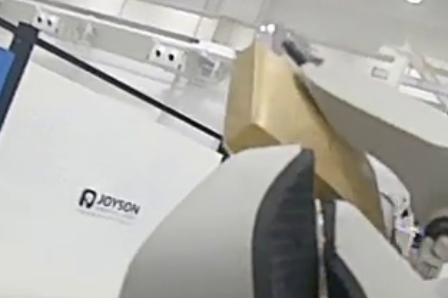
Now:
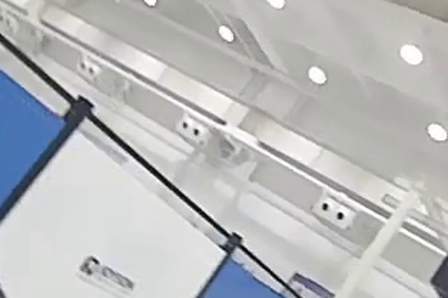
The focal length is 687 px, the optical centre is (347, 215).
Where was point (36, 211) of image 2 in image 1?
[16, 155]
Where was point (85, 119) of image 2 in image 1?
[37, 48]
